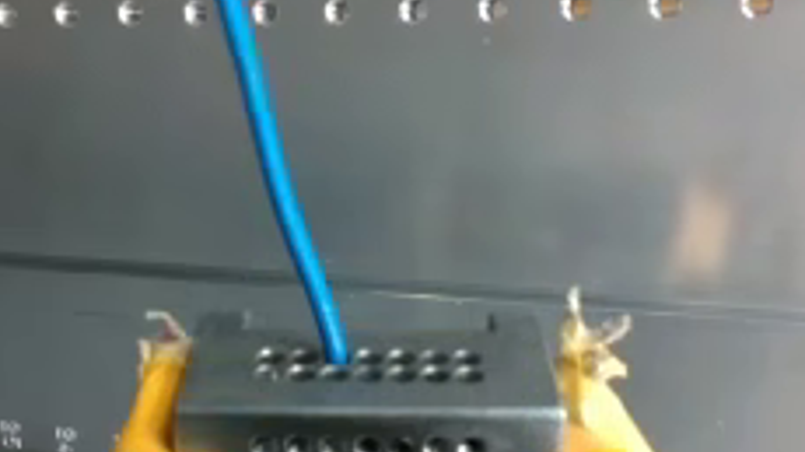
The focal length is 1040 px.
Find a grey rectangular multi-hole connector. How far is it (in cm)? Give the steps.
Pixel: (435, 415)
Opposite edges: (180, 399), (558, 404)
Apparent size = √((558 - 180)² + (404 - 399)²) = 378 px
True size ≈ 4.1 cm
Distance = focal length · true size / apparent size = 1040 · 4.1 / 378 = 11.3 cm
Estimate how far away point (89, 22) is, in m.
0.290
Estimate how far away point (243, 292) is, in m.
0.293
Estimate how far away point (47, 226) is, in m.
0.309
